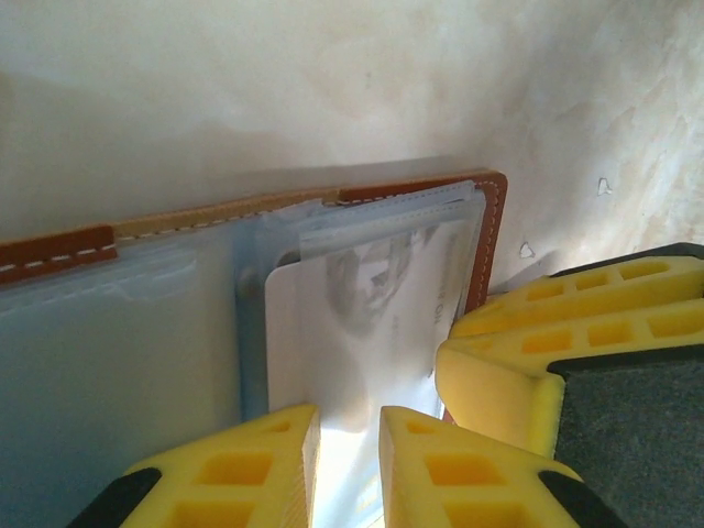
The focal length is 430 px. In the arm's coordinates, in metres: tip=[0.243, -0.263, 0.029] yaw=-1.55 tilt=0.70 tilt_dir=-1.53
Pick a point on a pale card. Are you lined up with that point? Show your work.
Pale card: pixel (352, 319)
Spot straight below the gripper: (335, 413)
Offset right in the picture ~ 0.004 m
Offset up in the picture ~ 0.023 m
Picture right, in the arm's axes = (cos(yaw), sin(yaw)) = (cos(-1.55), sin(-1.55)) = (0.021, -1.000)
Picture up, in the arm's axes = (-sin(yaw), cos(yaw)) = (1.000, 0.021)
Move = offset right * picture right + offset up * picture up = 0.004 * (0.021, -1.000) + 0.023 * (1.000, 0.021) = (0.023, -0.004) m
Goal = tip + move = (0.243, -0.263) + (0.023, -0.004) = (0.266, -0.267) m
Distance to move = sqrt(0.023**2 + (-0.004)**2) = 0.023 m
Lined up (within 0.02 m)? 0.023 >= 0.02, so no
